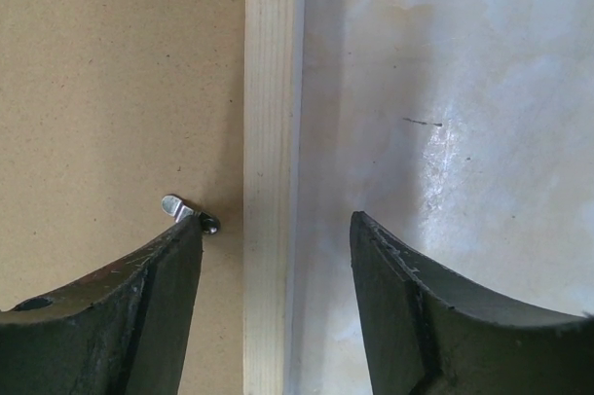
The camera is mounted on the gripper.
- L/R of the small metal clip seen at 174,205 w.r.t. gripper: Left.
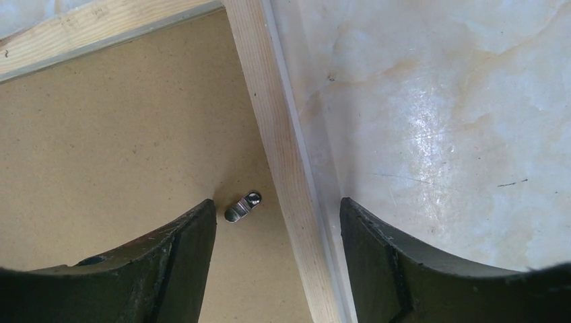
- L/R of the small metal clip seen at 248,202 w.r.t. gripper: Left.
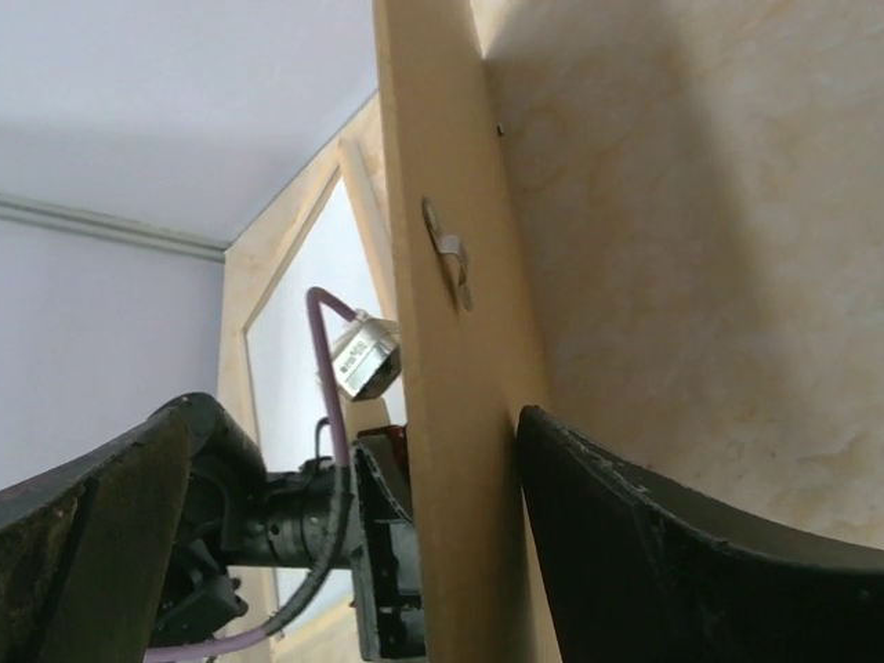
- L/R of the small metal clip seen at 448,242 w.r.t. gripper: Right.
